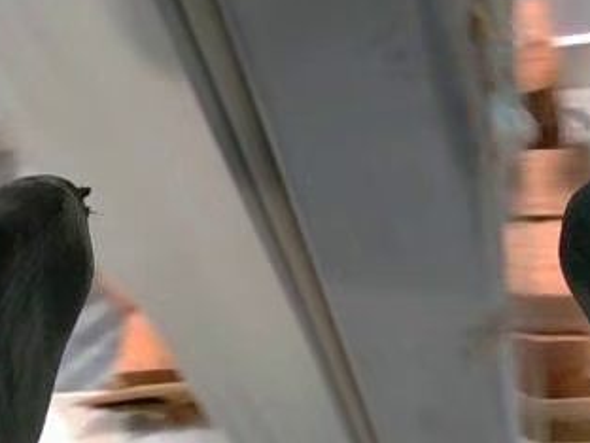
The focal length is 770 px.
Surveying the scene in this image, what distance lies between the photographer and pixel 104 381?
0.952 m

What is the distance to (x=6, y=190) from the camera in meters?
0.091

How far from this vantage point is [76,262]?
0.100 metres

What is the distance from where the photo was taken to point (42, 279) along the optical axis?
0.087m

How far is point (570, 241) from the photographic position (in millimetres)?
103

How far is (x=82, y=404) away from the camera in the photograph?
3.086 feet

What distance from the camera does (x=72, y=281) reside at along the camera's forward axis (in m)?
0.098

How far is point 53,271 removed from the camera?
90mm
